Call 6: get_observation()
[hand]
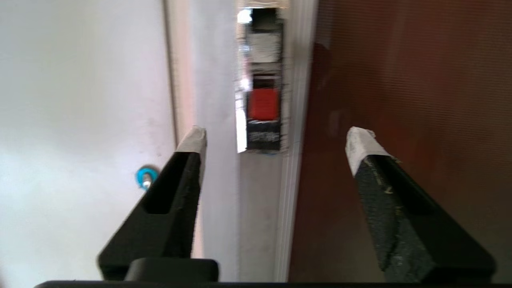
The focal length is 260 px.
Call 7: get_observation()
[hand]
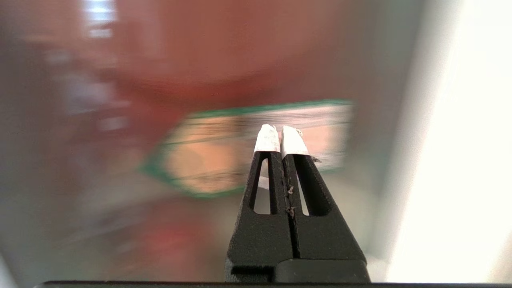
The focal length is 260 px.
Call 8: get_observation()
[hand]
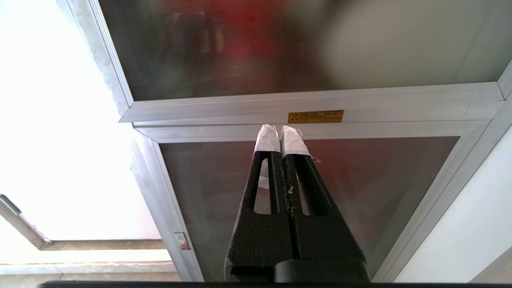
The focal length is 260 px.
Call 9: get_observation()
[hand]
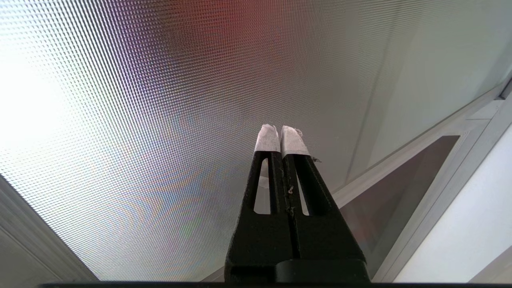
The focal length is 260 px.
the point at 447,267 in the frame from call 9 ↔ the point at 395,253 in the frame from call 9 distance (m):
0.164
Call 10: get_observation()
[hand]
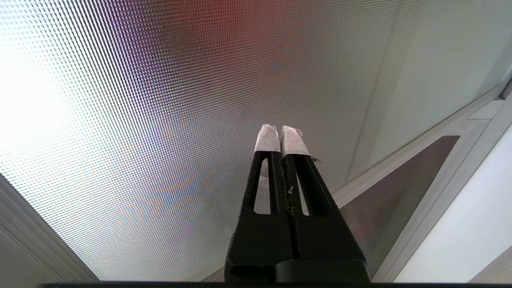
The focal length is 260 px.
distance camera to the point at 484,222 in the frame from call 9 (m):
0.501
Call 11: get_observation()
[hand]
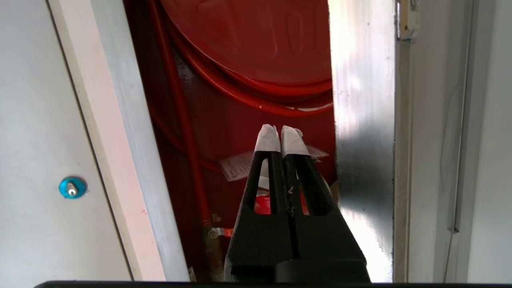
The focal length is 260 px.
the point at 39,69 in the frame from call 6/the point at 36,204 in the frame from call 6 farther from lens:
point at 36,204 in the frame from call 6
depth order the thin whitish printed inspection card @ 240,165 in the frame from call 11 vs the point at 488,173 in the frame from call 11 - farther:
point at 488,173 in the frame from call 11
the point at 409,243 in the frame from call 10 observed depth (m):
0.716
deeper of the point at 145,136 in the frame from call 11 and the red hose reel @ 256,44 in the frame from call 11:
red hose reel @ 256,44 in the frame from call 11
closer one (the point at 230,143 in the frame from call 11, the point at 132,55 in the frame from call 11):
point at 132,55 in the frame from call 11
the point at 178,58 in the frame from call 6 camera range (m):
0.377
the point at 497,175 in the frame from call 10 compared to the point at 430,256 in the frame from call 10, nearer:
point at 497,175 in the frame from call 10
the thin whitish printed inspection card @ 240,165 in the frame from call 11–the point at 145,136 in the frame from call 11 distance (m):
0.195
